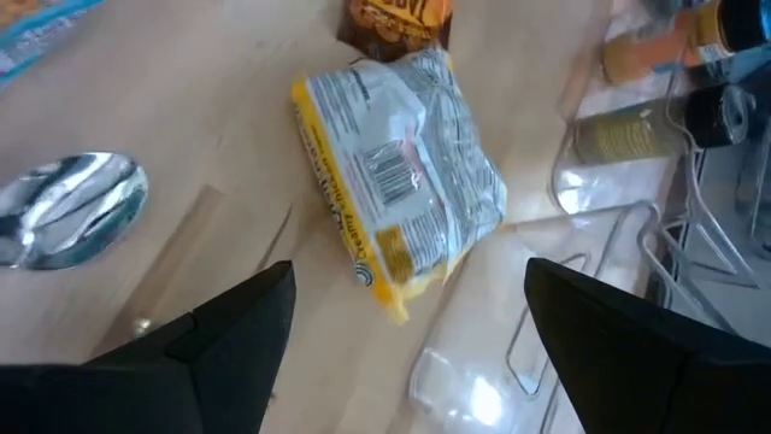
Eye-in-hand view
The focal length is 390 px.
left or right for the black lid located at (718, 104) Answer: Right
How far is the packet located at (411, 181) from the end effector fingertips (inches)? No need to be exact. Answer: 4in
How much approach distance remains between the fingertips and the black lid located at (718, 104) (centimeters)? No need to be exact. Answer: 17cm
